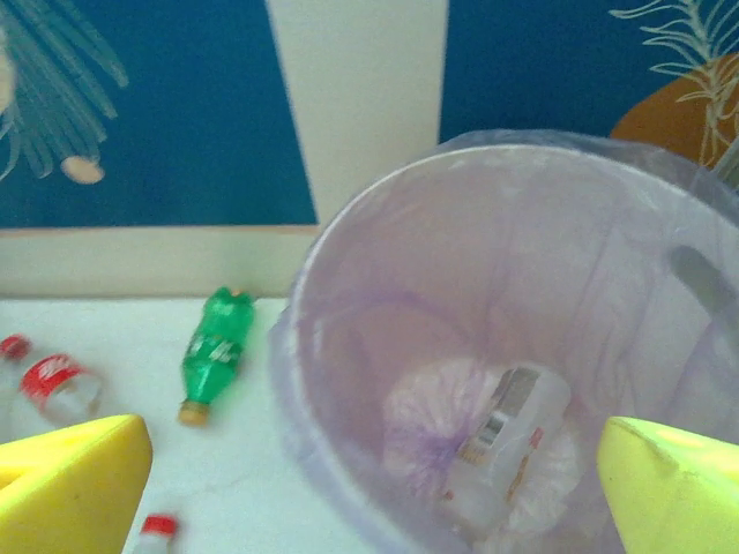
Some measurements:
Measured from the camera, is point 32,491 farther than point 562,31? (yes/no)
no
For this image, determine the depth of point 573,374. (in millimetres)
433 millimeters
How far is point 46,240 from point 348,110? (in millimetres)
418 millimeters
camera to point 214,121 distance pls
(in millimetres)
392 millimeters
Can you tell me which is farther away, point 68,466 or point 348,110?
point 348,110
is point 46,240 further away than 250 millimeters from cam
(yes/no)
yes
